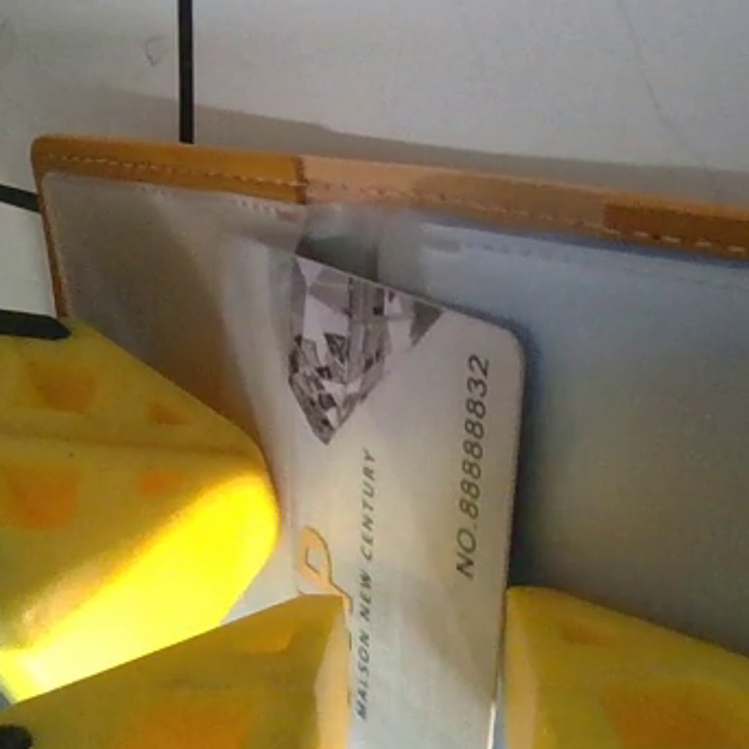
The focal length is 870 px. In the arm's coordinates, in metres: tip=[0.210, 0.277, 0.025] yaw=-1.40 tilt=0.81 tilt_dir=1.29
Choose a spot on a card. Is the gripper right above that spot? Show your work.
Card: pixel (405, 444)
Where the gripper would land: (459, 616)
Offset right in the image ≈ -0.007 m
Offset up in the image ≈ 0.018 m
Image right, in the arm's axes = (cos(yaw), sin(yaw)) = (cos(-1.40), sin(-1.40)) = (0.170, -0.985)
Image up, in the arm's axes = (-sin(yaw), cos(yaw)) = (0.985, 0.170)
Move = offset right × image right + offset up × image up = -0.007 × (0.170, -0.985) + 0.018 × (0.985, 0.170) = (0.017, 0.010) m
Target = tip + move = (0.210, 0.277) + (0.017, 0.010) = (0.227, 0.287) m
Distance to move = √(0.017² + 0.010²) = 0.01972 m
Lined up (within 0.02 m)? 0.01972 < 0.02, so yes
